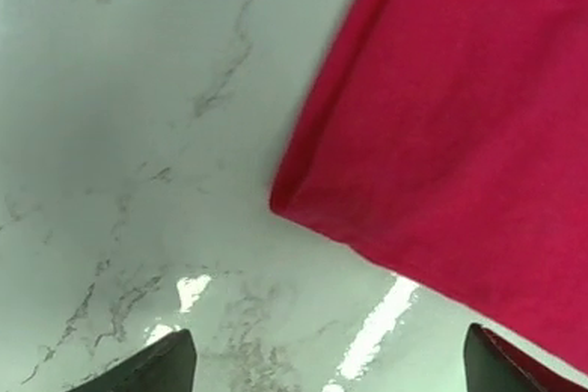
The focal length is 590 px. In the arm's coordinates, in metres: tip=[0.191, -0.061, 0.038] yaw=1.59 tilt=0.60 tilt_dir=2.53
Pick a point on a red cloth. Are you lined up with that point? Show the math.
Red cloth: pixel (554, 119)
Spot straight below the gripper: (290, 300)
Gap right in the image ≈ 0.083 m
Gap up in the image ≈ 0.048 m
Image right, in the arm's axes = (cos(yaw), sin(yaw)) = (cos(1.59), sin(1.59)) = (-0.019, 1.000)
Image up, in the arm's axes = (-sin(yaw), cos(yaw)) = (-1.000, -0.019)
Move = gap right × image right + gap up × image up = 0.083 × (-0.019, 1.000) + 0.048 × (-1.000, -0.019) = (-0.050, 0.082) m
Goal = tip + move = (0.191, -0.061) + (-0.050, 0.082) = (0.141, 0.021) m
Distance to move = √((-0.050)² + 0.082²) = 0.096 m
Lined up (within 0.02 m)? 0.096 ≥ 0.02, so no
